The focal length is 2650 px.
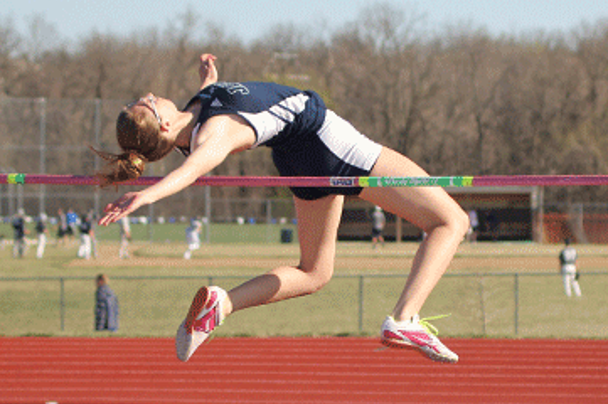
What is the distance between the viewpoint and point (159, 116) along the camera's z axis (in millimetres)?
9331

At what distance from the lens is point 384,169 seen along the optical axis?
1028 cm

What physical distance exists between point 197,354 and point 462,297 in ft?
63.8

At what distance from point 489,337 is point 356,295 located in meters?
18.6

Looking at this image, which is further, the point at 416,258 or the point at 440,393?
the point at 440,393

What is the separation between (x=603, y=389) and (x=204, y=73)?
16018 millimetres

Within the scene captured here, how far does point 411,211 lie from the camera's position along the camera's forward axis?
407 inches

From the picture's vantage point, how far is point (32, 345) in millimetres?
33109

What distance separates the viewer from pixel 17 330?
1668 inches

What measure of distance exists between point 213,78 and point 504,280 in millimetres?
50676

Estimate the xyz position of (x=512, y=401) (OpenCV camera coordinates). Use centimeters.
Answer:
(199, 190, 2520)

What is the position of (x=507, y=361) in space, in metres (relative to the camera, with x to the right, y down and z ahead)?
(2.34, 1.83, 30.32)

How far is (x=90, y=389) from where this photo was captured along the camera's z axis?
2690cm

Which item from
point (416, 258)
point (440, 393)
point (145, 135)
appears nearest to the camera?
point (145, 135)

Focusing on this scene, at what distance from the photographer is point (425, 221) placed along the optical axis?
10353 millimetres

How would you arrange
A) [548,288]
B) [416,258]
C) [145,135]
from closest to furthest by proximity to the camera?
[145,135], [416,258], [548,288]

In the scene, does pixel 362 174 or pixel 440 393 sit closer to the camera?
pixel 362 174

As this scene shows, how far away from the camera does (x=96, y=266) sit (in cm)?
7112

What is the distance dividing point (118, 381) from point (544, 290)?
2912 centimetres

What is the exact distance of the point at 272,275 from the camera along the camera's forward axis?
34.1 ft

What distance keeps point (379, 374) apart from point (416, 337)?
1810 cm

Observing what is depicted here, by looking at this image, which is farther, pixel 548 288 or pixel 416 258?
pixel 548 288

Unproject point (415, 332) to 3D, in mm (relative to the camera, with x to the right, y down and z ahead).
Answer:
(433, 509, 10315)
